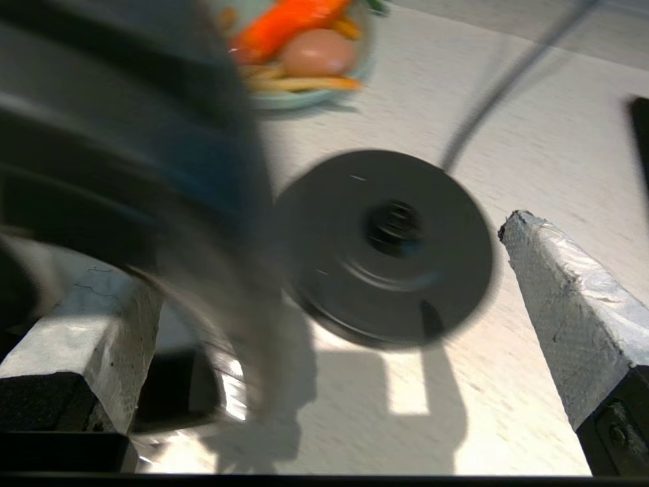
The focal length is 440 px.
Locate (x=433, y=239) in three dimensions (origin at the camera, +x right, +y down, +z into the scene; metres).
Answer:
(0.067, -0.002, 0.275)

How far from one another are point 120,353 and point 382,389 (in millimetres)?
178

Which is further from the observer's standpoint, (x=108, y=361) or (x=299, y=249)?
(x=299, y=249)

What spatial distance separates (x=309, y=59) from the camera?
329 millimetres

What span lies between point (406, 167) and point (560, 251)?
20.6 cm

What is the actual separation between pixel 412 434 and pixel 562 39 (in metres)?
0.40

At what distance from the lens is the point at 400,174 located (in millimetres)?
298

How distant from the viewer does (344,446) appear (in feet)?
0.72

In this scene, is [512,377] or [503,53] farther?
[503,53]

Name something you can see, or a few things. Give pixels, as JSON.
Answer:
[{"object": "electric kettle", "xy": [38, 136]}]

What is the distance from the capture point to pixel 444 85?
1.257 feet

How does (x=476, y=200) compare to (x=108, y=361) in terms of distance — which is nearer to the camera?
(x=108, y=361)

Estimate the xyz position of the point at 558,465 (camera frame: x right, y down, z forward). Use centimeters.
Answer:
(12.3, 11.7, 23.4)

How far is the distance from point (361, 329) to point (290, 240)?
0.220 feet

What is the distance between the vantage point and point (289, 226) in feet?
0.88

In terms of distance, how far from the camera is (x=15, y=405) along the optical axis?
66 millimetres

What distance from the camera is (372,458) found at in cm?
22.0

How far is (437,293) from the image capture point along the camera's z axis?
25.8 centimetres
